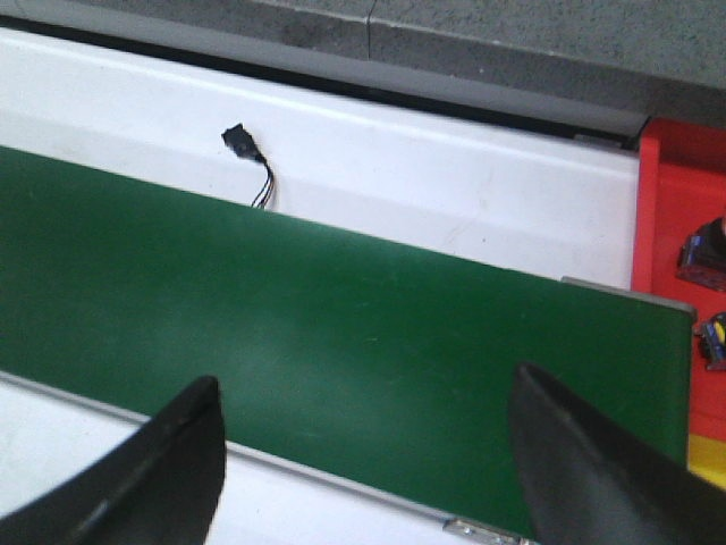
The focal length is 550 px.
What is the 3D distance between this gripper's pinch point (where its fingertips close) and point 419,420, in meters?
0.188

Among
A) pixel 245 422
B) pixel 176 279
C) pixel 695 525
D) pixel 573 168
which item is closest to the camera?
pixel 695 525

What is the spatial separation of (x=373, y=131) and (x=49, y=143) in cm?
27.6

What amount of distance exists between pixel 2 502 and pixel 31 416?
0.054m

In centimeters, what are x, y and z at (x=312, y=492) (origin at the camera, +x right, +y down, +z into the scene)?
(-3.4, 14.3, 34.6)

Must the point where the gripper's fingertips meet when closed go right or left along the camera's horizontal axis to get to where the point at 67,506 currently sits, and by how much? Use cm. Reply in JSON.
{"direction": "left", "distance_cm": 3.8}

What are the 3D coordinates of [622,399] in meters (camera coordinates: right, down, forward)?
(0.135, 0.073, 0.297)

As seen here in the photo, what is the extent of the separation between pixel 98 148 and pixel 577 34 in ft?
1.275

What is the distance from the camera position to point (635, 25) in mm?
393

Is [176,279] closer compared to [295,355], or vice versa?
[295,355]

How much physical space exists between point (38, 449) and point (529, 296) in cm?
32.6

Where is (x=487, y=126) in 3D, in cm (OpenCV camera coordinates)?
(10.2, -11.3, 47.2)

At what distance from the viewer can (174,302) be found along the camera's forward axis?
0.336m

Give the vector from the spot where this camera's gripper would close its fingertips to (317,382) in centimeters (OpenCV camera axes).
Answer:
(-2.8, 3.6, 19.2)

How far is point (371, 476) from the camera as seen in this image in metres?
0.284

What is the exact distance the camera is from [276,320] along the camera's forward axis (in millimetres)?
327

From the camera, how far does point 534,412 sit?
99 mm

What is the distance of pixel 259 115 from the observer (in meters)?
0.485

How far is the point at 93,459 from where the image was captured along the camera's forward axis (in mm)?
360

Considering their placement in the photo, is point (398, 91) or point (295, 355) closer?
point (295, 355)

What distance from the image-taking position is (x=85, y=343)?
32.5 centimetres

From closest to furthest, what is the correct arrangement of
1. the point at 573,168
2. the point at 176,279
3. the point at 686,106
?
the point at 176,279 → the point at 686,106 → the point at 573,168

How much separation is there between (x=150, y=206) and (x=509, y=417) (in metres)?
0.312

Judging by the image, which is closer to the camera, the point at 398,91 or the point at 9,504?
the point at 9,504

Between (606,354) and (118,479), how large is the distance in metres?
0.286

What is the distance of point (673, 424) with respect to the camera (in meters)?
0.289

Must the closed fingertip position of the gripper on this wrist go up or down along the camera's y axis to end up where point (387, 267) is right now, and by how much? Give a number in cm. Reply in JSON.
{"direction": "up", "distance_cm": 2.8}
